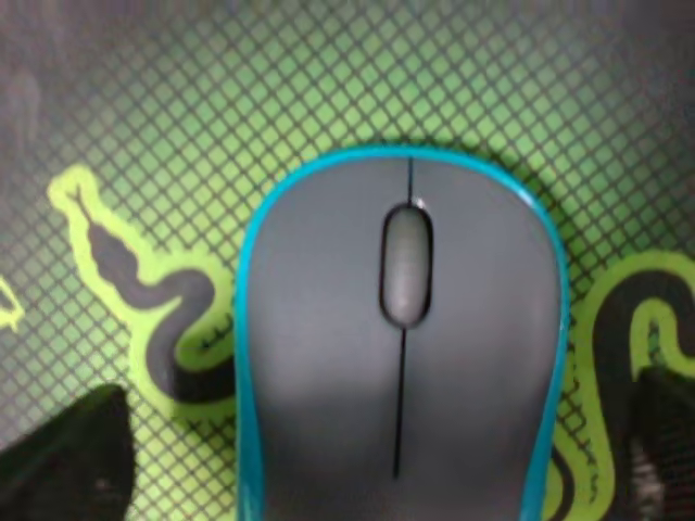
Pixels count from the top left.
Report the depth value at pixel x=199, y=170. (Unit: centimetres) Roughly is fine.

13 cm.

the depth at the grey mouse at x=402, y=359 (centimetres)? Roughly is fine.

11 cm.

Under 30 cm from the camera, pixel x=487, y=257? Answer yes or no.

Yes.

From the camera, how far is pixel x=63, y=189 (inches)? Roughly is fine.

5 in.

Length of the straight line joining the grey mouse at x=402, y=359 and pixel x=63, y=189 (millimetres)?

77 mm.

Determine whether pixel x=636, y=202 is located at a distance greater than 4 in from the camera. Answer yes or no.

Yes.

